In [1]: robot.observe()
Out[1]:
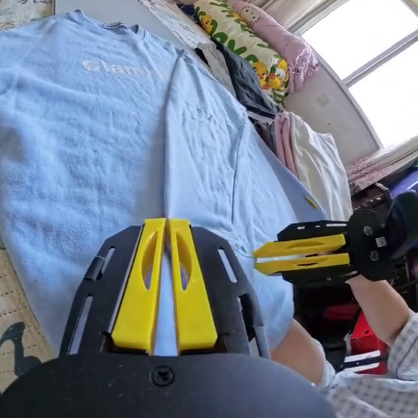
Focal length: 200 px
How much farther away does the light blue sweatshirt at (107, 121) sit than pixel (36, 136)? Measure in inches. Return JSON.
{"result_in": 2.9}
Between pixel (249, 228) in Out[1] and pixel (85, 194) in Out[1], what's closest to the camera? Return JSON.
{"result": "pixel (85, 194) in Out[1]"}
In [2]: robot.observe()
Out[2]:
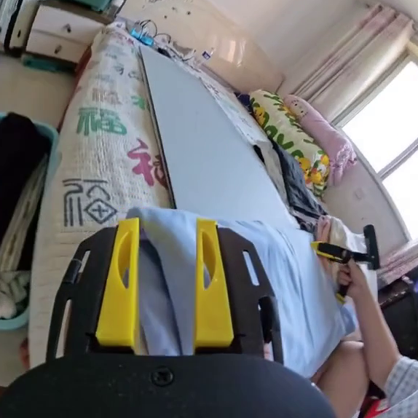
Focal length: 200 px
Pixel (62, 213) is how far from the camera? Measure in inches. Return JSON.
{"result_in": 7.5}
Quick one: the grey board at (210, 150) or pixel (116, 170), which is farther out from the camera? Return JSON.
{"result": "grey board at (210, 150)"}
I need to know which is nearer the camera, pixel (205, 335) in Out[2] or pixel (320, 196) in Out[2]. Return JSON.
{"result": "pixel (205, 335) in Out[2]"}
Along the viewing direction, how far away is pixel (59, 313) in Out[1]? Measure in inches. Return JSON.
{"result_in": 4.2}
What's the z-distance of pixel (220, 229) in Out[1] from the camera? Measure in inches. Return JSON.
{"result_in": 10.3}
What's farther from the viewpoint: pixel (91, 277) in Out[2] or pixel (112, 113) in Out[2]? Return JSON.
{"result": "pixel (112, 113) in Out[2]"}
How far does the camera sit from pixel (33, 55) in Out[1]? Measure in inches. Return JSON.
{"result_in": 6.7}
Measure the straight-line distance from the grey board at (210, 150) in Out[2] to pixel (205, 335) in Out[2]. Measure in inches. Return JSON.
{"result_in": 18.8}
